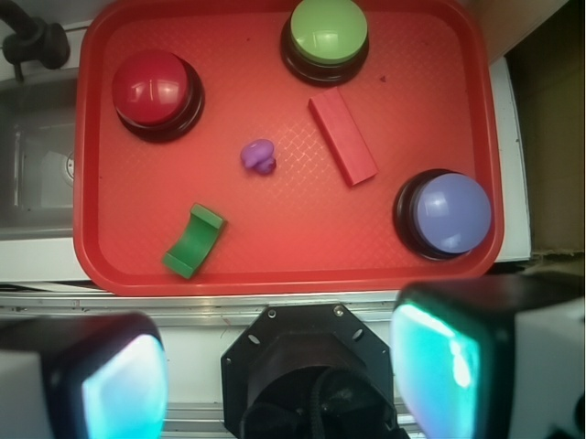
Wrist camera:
Q1. Which direction, right or left, would a robot push the purple button at (449, 215) to get it to the green arch block at (194, 240)?
A1. left

Q2. Is the measured width of the red bar above 0.7 inches?
A2. yes

Q3. To bring the red tray at (276, 265) to the purple button at (449, 215), should the robot move it toward the left or the right side of the image?
A3. right

Q4. Looking at this image, is the red-topped button at (157, 91) placed to the right or the left of the green-topped button at (327, 37)?
A4. left

